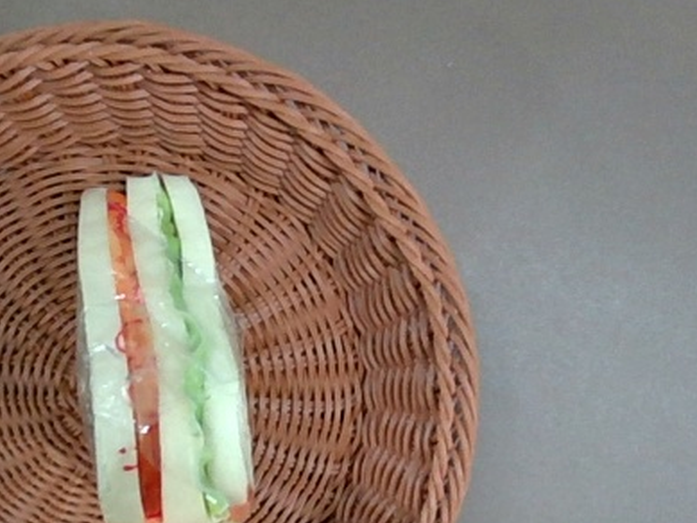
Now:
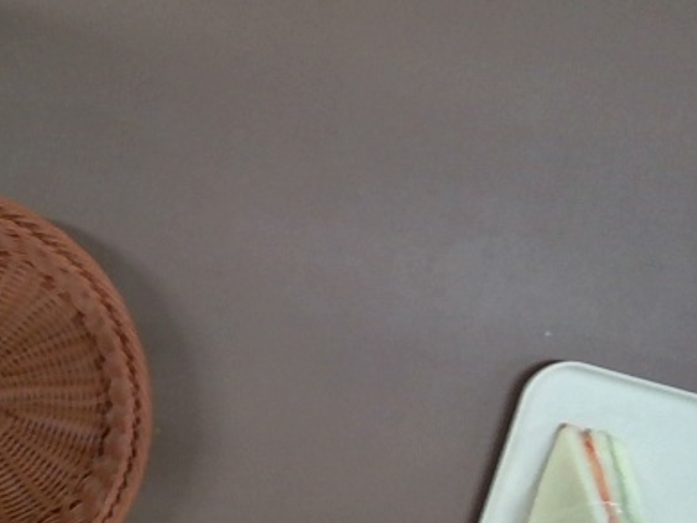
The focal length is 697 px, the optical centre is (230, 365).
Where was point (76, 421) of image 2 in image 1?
[286, 490]
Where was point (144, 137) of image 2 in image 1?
[550, 90]
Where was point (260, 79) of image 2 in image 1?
out of view
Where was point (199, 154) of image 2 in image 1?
[623, 148]
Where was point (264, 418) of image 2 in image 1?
out of view
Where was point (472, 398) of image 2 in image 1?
out of view
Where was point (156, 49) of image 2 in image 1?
out of view
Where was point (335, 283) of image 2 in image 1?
out of view
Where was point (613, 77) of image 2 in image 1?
out of view
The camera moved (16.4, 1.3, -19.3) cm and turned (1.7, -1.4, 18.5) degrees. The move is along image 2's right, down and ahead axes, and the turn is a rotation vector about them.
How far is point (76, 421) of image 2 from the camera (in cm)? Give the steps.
Same point in image 1: (286, 490)
Lens distortion: small
With the camera's turn undone = (286, 490) rotated by (-1.7, 1.4, -18.5) degrees = (344, 484)
Shift in x = 344 − 76 = 268 px
Pixels from centre = 344 − 230 = 114 px
Depth = (focal length × move right − pixels from centre × move ahead) ÷ shift = (697 × 16.4 − 114 × (-19.3)) ÷ 268 = (11430.8 − (-2200.2)) ÷ 268 = 13631 ÷ 268 = 50.9 cm
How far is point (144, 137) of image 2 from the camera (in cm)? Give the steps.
Same point in image 1: (550, 90)
Lens distortion: small
With the camera's turn undone = (550, 90) rotated by (-1.7, 1.4, -18.5) degrees = (465, 21)
Shift in x = 465 − 144 = 321 px
Pixels from centre = 465 − 230 = 235 px
Depth = (focal length × move right − pixels from centre × move ahead) ÷ shift = (697 × 16.4 − 235 × (-19.3)) ÷ 321 = (11430.8 − (-4535.5)) ÷ 321 = 15966.3 ÷ 321 = 49.7 cm
